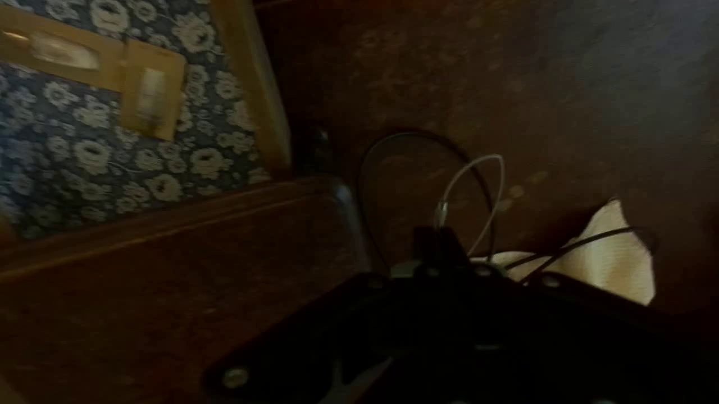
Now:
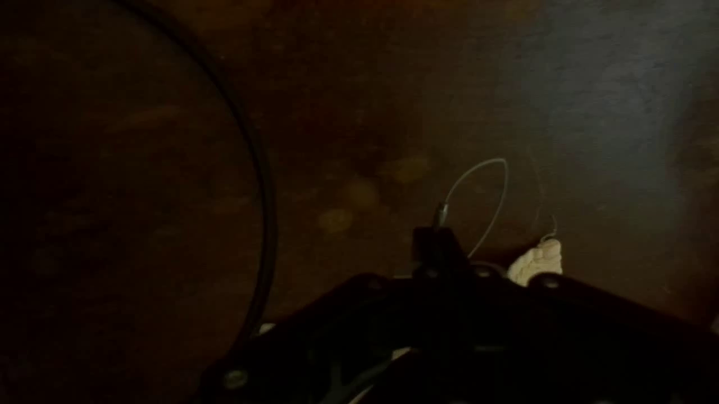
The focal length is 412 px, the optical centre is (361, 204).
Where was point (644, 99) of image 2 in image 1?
[661, 123]
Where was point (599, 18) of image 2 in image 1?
[629, 95]
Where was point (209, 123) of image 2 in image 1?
[454, 174]
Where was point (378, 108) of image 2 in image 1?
[525, 154]
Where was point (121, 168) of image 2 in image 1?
[420, 197]
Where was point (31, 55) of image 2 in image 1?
[397, 161]
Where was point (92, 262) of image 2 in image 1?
[403, 238]
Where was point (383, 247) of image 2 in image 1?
[527, 216]
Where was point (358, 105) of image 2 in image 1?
[515, 155]
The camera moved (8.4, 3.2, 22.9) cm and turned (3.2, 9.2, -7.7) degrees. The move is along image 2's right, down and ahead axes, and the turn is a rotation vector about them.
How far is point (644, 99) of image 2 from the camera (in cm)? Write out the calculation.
Match in image 1: (661, 123)
Lens distortion: small
Corrected for the turn = (661, 123) rotated by (-3.2, -9.2, 7.7) degrees = (574, 186)
Parallax in y = 186 - 99 = 87 px
Pixels from centre = 186 - 204 = -18 px
Depth = (focal length × move down - pixels from centre × move ahead) / parallax = (412 × 3.2 - (-18) × 22.9) / 87 = (1318.4 - (-412.2)) / 87 = 1730.6 / 87 = 19.9 cm
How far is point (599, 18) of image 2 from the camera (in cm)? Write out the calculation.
Match in image 1: (629, 95)
Lens distortion: small
Corrected for the turn = (629, 95) rotated by (-3.2, -9.2, 7.7) degrees = (550, 156)
Parallax in y = 156 - 18 = 138 px
Pixels from centre = 156 - 204 = -48 px
Depth = (focal length × move down - pixels from centre × move ahead) / parallax = (412 × 3.2 - (-48) × 22.9) / 138 = (1318.4 - (-1099.2)) / 138 = 2417.6 / 138 = 17.5 cm
